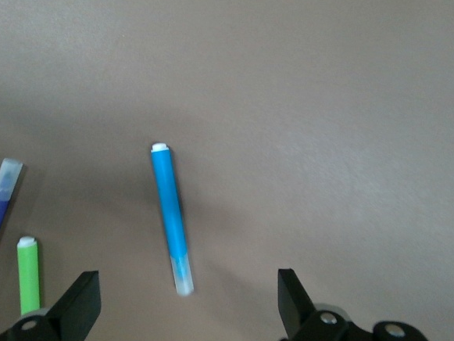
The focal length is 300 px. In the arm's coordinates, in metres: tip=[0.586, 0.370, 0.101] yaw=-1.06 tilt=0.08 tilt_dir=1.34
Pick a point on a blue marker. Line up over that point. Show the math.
Blue marker: pixel (170, 215)
Where the gripper would land: (202, 225)
Error right in the picture ≈ -0.027 m
Error up in the picture ≈ 0.012 m
Picture right, in the arm's axes = (cos(yaw), sin(yaw)) = (cos(-1.06), sin(-1.06)) = (0.489, -0.872)
Picture up, in the arm's axes = (-sin(yaw), cos(yaw)) = (0.872, 0.489)
Move = error right * picture right + error up * picture up = -0.027 * (0.489, -0.872) + 0.012 * (0.872, 0.489) = (-0.003, 0.029) m
New position = tip + move = (0.586, 0.370) + (-0.003, 0.029) = (0.583, 0.399) m
Length of the move = sqrt((-0.003)^2 + 0.029^2) = 0.029 m
Lined up already (within 0.02 m)? 0.029 >= 0.02, so no
